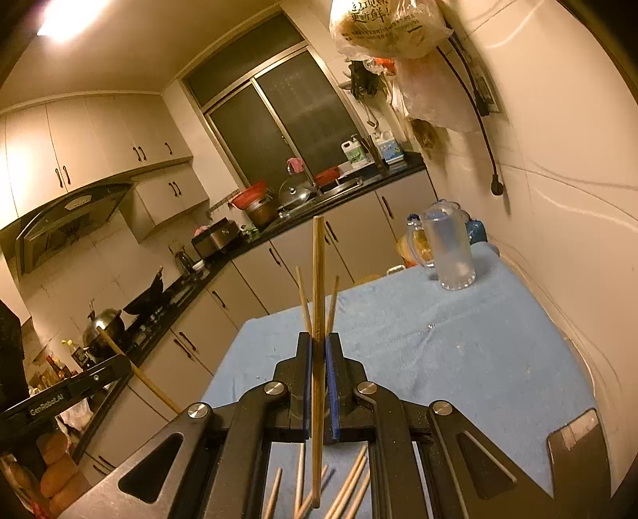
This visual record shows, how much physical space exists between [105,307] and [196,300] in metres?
0.679

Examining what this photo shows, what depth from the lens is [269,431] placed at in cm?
7.0

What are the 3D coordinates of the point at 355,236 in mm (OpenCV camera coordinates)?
(249, -238, 1477)

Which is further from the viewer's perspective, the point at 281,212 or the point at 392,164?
the point at 281,212

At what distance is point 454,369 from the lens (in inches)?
11.23

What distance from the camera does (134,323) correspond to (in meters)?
1.267

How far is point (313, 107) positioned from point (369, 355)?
1955mm

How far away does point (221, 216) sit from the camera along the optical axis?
6.949 ft

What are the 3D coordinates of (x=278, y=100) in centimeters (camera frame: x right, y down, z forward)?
(-29.8, -145.9, 163.8)

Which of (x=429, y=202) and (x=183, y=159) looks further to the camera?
(x=183, y=159)

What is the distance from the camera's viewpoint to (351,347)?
43.7 cm

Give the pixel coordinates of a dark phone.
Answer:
(574, 454)

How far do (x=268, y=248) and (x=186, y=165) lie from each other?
1.220m

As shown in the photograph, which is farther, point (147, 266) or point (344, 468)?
point (147, 266)

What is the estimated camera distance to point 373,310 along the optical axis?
496 mm

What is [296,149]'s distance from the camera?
72.11 inches

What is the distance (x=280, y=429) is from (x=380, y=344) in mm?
366

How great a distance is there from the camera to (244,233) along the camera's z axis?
6.563ft
